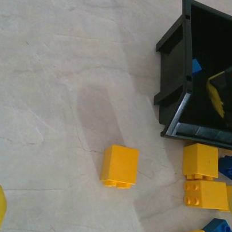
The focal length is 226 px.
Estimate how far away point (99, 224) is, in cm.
24.6
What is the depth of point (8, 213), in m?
0.222
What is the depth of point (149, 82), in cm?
32.9
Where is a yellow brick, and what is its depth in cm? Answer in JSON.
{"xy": [119, 166], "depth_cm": 24.2}
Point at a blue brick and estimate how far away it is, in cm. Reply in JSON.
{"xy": [196, 66], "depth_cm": 32.5}
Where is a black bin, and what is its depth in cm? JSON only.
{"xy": [176, 70], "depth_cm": 28.6}
